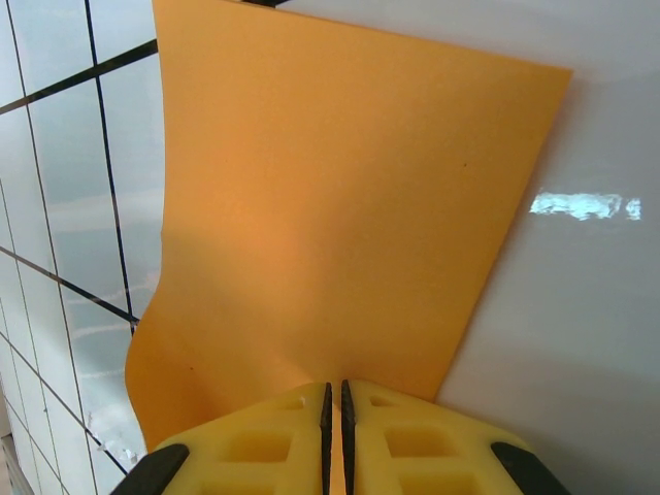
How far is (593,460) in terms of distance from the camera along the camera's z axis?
0.063 metres

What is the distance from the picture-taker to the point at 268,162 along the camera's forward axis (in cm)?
9.8

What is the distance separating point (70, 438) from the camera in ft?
0.969

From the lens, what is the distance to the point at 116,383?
0.205 meters

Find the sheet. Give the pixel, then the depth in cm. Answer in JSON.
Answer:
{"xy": [340, 206], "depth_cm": 8.6}

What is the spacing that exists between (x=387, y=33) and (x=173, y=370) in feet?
0.446

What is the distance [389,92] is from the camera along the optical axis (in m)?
0.074

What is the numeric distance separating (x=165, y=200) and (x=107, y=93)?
2.11 inches

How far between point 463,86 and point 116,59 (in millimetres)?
130

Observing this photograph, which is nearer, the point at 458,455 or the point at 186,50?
the point at 458,455

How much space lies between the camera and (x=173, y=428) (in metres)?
0.159

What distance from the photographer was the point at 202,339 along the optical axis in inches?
5.29

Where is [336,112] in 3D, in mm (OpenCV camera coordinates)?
(1, -28, 82)

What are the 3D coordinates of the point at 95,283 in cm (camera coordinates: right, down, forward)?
(-11.5, 1.5, 19.8)

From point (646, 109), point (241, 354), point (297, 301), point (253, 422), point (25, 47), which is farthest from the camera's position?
point (25, 47)

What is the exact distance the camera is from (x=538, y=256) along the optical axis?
6.3 centimetres

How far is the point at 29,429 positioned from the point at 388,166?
19.68 inches

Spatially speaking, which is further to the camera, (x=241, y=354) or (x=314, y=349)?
(x=241, y=354)
